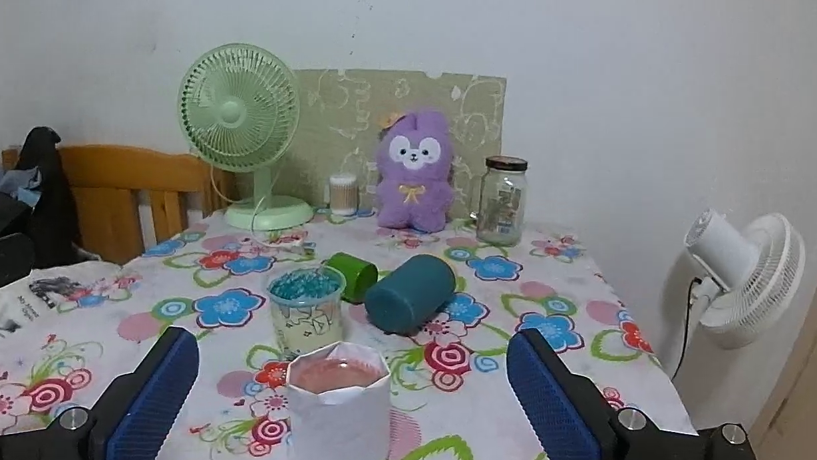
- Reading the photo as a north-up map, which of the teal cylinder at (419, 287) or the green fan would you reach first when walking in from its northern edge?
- the green fan
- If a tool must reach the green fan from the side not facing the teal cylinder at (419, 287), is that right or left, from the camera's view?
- left
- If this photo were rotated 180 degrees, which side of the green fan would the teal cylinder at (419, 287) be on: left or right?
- left
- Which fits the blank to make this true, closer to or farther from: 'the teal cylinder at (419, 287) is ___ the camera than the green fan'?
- closer to
